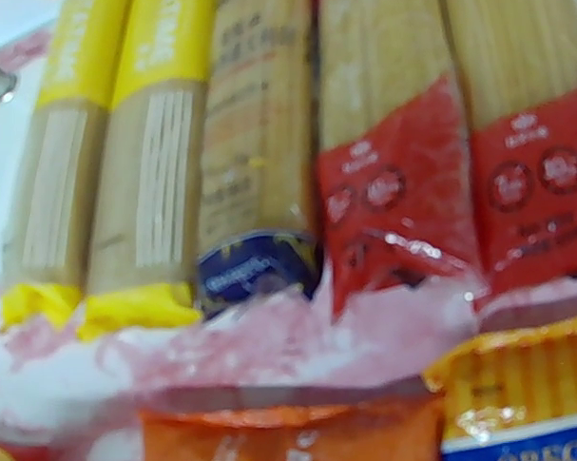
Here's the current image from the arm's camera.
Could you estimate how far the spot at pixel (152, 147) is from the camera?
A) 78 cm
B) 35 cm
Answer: B) 35 cm
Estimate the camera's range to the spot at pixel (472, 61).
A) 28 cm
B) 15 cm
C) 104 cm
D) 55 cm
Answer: A) 28 cm
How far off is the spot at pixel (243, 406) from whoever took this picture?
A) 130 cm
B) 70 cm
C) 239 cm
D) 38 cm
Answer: D) 38 cm
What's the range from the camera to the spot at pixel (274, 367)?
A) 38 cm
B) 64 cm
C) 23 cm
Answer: A) 38 cm
